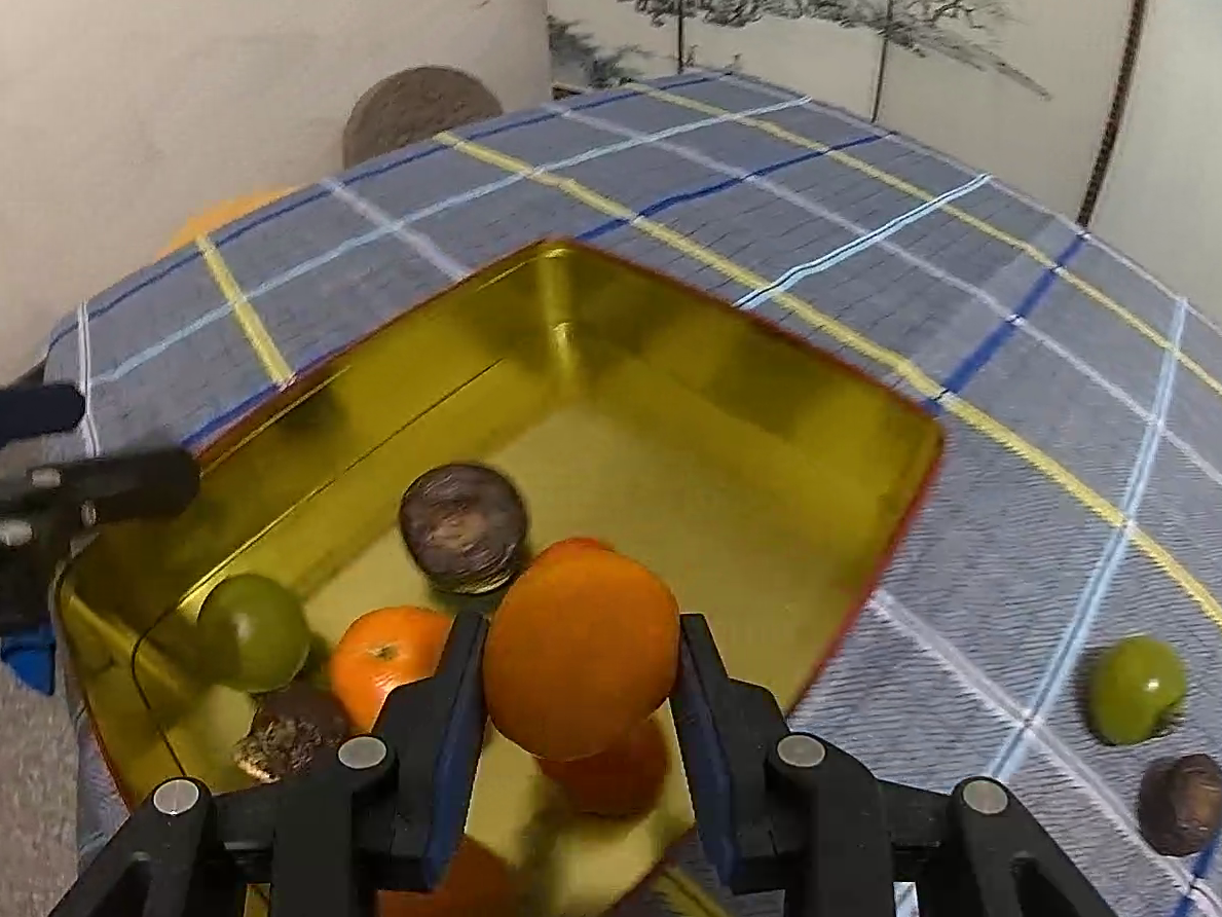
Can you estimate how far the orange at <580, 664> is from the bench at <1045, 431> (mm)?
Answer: 257
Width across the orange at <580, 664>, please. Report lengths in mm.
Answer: 32
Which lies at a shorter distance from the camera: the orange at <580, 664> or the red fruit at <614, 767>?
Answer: orange
